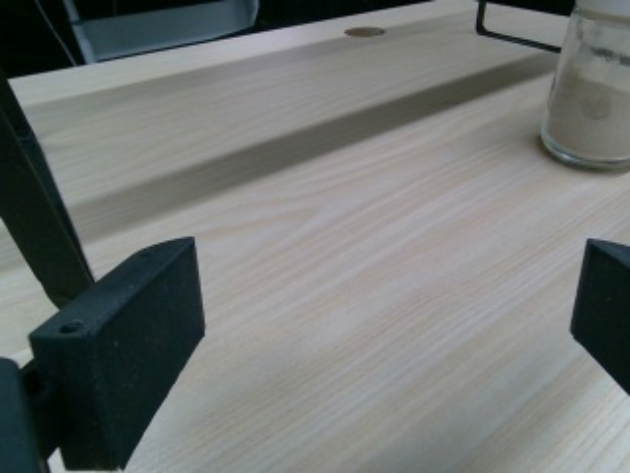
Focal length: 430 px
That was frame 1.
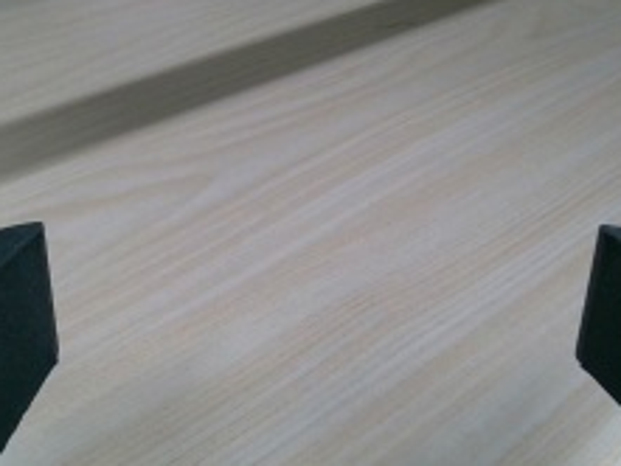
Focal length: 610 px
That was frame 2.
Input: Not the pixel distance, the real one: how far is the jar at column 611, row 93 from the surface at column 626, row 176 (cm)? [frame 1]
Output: 4.7 cm.
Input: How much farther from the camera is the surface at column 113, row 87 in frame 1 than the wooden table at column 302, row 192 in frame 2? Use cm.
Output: 14.9 cm.
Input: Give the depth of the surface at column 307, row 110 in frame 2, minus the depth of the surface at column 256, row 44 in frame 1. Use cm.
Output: -19.7 cm.
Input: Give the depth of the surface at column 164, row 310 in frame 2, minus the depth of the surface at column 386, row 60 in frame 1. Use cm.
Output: -21.5 cm.
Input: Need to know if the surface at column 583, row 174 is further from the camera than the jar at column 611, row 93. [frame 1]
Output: Yes.
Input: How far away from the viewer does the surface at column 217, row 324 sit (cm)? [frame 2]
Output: 14.1 cm.
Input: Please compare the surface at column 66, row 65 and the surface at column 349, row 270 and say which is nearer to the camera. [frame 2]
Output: The surface at column 349, row 270.
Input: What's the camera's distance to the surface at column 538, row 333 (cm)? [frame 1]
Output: 12.9 cm.
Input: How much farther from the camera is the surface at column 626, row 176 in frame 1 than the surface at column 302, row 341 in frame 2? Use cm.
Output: 5.7 cm.
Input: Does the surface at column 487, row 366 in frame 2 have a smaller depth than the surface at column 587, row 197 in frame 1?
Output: Yes.
